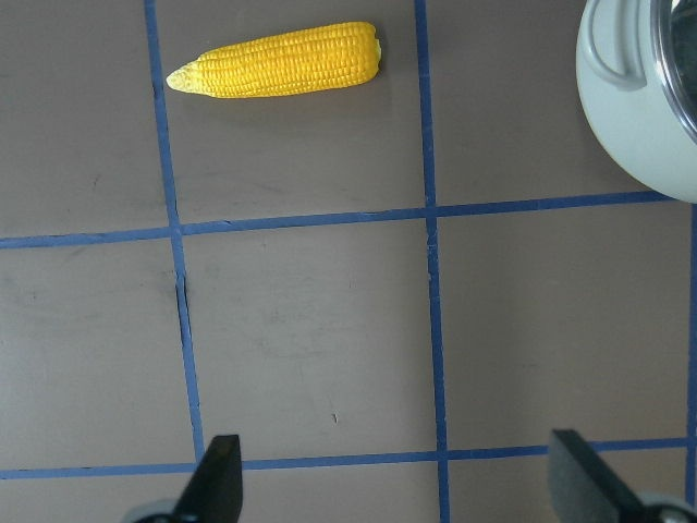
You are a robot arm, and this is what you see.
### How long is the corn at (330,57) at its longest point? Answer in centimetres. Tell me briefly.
It measures roughly 18 cm.

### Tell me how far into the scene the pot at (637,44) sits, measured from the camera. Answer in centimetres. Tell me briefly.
Somewhere near 33 cm.

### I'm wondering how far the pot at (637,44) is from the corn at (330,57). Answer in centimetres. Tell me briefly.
It's about 22 cm.

